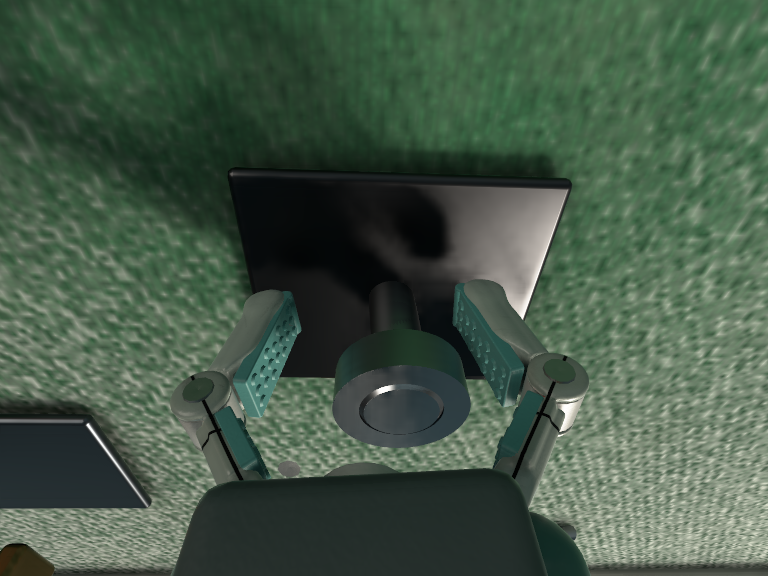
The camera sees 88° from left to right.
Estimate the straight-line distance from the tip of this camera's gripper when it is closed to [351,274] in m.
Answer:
0.02

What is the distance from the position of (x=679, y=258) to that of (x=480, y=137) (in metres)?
0.09

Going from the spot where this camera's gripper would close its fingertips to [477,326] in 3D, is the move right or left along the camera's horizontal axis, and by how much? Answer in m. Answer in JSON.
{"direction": "right", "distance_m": 0.027}

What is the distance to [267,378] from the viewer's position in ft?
0.34

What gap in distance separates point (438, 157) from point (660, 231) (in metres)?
0.08

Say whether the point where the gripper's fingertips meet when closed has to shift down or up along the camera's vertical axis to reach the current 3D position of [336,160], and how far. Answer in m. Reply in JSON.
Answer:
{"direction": "up", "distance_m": 0.044}

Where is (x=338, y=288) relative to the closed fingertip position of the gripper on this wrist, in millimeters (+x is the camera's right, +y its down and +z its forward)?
(-14, -7, 16)

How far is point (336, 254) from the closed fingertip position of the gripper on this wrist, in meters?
0.02

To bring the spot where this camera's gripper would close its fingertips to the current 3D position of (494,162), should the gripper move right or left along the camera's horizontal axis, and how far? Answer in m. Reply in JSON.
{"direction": "right", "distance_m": 0.035}

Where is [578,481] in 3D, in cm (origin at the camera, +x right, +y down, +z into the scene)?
(11.9, 11.8, 24.2)

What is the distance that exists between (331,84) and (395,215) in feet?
0.13

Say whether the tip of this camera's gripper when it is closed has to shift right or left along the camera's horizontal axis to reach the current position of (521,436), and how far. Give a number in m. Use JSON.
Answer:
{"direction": "right", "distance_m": 0.029}

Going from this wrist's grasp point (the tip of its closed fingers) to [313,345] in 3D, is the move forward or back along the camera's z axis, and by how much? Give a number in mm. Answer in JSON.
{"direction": "forward", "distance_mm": 33}

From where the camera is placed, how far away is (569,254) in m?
0.14

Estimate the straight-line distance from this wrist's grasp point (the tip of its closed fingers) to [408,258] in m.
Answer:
0.02

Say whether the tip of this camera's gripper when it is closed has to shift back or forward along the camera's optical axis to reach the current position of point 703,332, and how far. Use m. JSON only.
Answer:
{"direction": "forward", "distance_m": 0.044}

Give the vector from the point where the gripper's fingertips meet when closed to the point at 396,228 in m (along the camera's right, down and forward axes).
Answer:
(0.006, -0.025, 0.002)

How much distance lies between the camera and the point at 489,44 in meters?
0.10

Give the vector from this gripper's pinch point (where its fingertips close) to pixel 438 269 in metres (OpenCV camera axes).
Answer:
(0.020, -0.013, 0.012)

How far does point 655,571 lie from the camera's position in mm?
336
